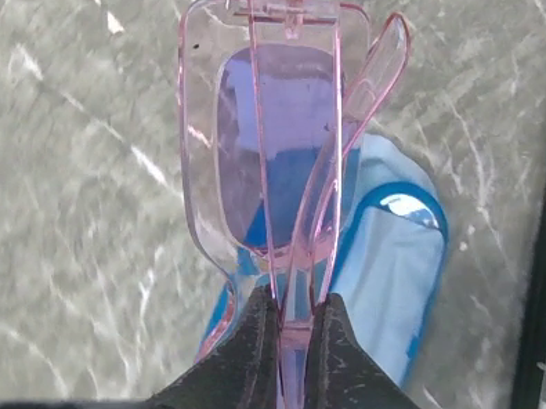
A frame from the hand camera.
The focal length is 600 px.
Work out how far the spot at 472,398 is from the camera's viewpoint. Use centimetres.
The depth is 30.7 cm.
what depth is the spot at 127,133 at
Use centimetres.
About 38.0 cm from the camera.
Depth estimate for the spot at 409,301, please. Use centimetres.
Approximately 31.1 cm.
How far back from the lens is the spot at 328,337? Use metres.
The camera is 0.108 m from the spot at 328,337.
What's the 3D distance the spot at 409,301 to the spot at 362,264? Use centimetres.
Around 3.2 cm, point to point.
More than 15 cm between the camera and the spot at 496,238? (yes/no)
Yes
